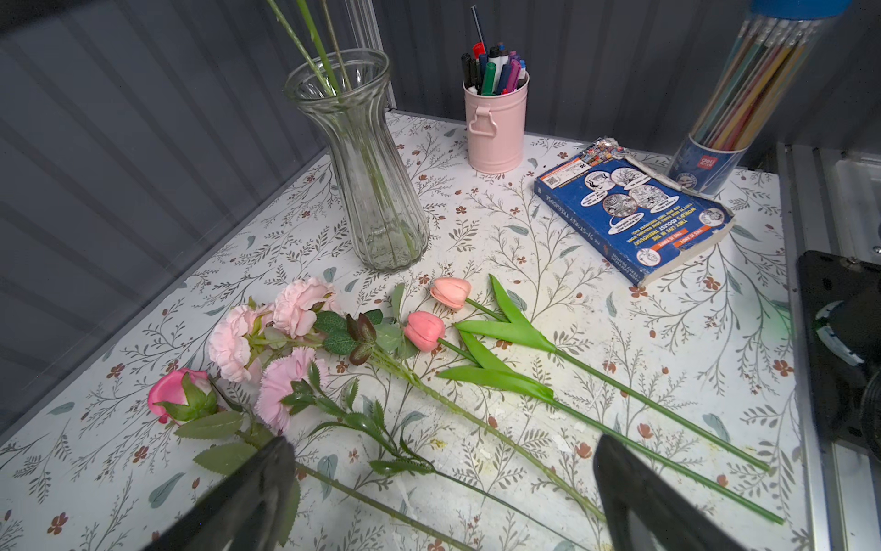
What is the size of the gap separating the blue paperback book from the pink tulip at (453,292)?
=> 160 millimetres
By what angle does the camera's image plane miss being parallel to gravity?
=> 52 deg
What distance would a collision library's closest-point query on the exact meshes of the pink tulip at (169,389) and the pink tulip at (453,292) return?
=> 246 millimetres
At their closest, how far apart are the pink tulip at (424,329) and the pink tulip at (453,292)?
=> 22 millimetres
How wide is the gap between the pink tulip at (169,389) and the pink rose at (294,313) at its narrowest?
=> 86 millimetres
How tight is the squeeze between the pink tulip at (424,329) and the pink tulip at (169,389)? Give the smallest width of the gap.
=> 208 millimetres
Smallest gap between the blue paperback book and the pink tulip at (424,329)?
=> 206 millimetres
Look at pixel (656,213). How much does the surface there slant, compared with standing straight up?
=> 86 deg
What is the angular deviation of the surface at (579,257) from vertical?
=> 90 deg
